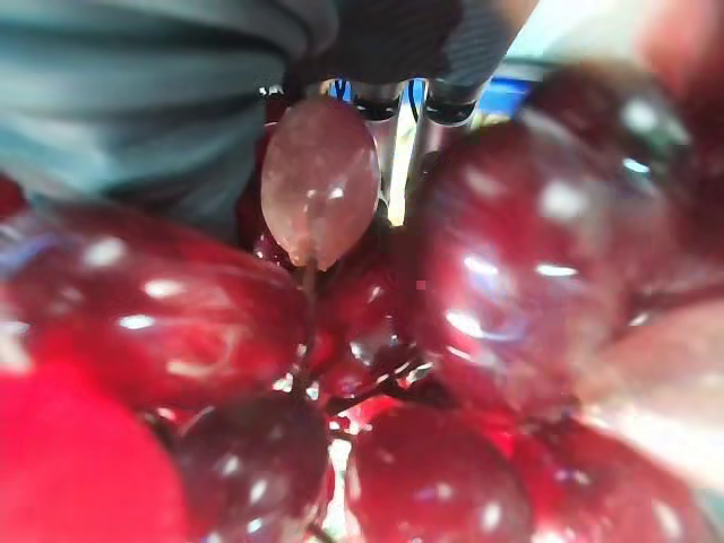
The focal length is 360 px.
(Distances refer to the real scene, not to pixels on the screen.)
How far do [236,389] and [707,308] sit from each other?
72mm

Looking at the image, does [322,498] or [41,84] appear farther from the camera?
[322,498]

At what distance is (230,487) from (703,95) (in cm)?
10.0

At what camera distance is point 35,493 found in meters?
0.044

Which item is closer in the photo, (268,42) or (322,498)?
(268,42)

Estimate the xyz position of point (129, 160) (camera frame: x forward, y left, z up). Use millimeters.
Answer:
(70, 42, 26)

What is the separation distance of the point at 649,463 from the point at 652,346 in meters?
0.017

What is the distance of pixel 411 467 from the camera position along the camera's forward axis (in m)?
0.061

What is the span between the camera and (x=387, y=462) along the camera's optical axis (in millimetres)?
63

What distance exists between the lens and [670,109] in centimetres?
6.6

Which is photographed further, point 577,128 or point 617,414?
point 577,128

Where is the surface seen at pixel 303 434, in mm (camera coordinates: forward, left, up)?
(53, 6, -22)

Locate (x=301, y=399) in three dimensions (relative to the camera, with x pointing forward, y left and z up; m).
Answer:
(0.059, 0.007, -0.018)

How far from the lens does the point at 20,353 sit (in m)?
0.041

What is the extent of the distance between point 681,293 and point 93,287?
0.275 ft

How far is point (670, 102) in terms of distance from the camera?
0.063m

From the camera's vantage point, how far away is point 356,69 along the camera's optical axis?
0.099 meters

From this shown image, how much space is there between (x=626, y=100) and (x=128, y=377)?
10.0cm

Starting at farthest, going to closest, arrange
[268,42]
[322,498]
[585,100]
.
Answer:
[585,100]
[322,498]
[268,42]

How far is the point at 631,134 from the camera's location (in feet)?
0.234

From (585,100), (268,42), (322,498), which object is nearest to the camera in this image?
(268,42)

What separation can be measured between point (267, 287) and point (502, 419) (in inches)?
1.84

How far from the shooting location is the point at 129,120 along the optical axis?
0.207 ft
